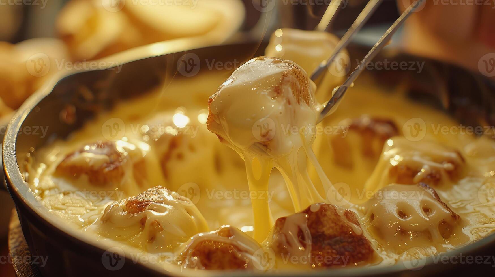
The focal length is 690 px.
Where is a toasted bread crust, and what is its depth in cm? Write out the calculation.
Location: (329, 237)
Opposite edges: (274, 225), (370, 246)
Apparent size = sqrt((370 - 274)^2 + (246 - 225)^2) = 98 px
Actual size: about 3.1 cm
Distance = focal length * actual size / apparent size = 690 * 3.1 / 98 = 21.8 cm
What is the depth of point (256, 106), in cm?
22.5
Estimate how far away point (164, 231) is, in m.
0.225
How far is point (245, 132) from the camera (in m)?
0.226
